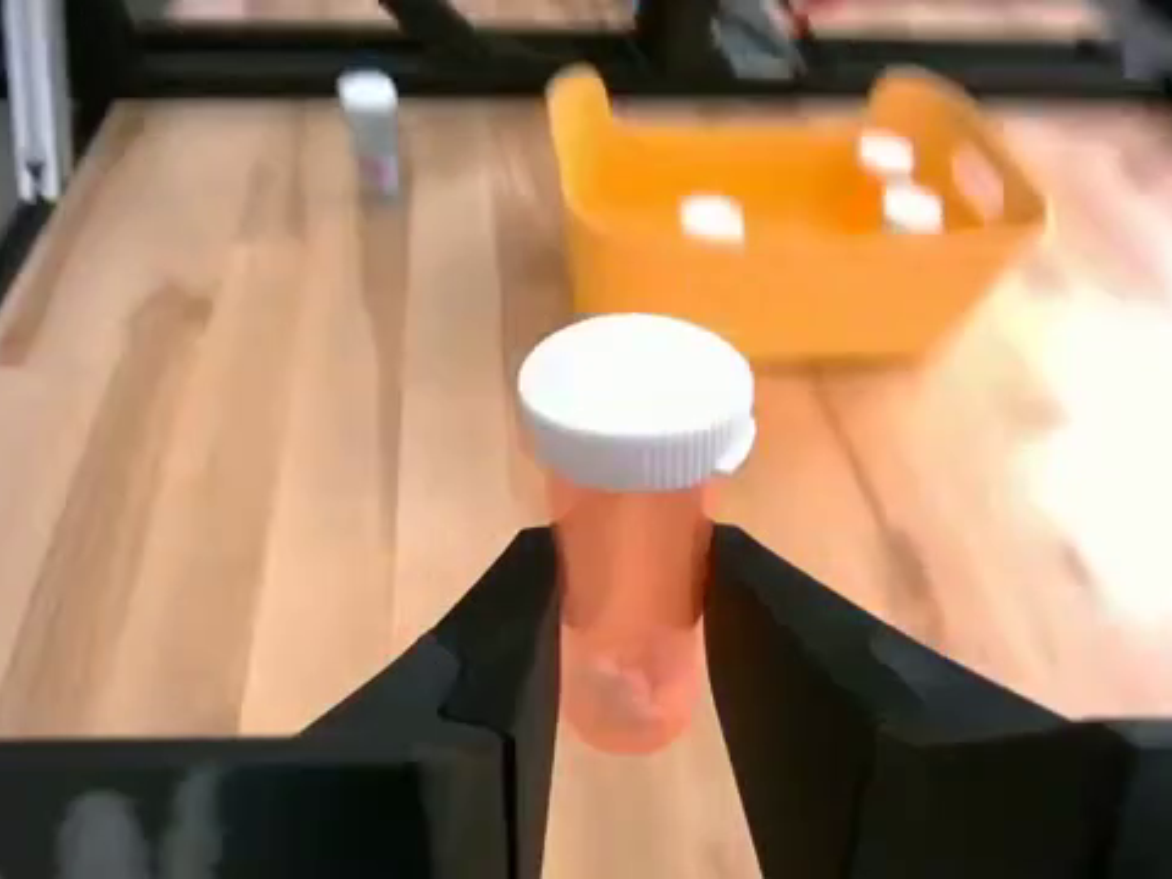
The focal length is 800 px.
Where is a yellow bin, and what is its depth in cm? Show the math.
Position in the image: (814, 284)
Endpoints: (565, 212), (1044, 218)
Size in the image = √((1044 - 565)² + (218 - 212)²) = 479 px
True size ≈ 19.6 cm
Depth = focal length · true size / size in the image = 800 · 19.6 / 479 = 32.7 cm
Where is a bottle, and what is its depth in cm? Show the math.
Position in the image: (369, 98)
Endpoints: (366, 70), (373, 197)
Size in the image = √((373 - 366)² + (197 - 70)²) = 127 px
True size ≈ 6.3 cm
Depth = focal length · true size / size in the image = 800 · 6.3 / 127 = 39.7 cm
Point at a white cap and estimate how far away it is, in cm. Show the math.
Position in the image: (636, 382)
Endpoints: (521, 402), (750, 402)
Size in the image = 750 - 521 = 229 px
True size ≈ 2.4 cm
Depth = focal length · true size / size in the image = 800 · 2.4 / 229 = 8.4 cm
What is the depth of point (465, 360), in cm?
35.5
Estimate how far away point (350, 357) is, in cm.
35.3
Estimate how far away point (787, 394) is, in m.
0.352
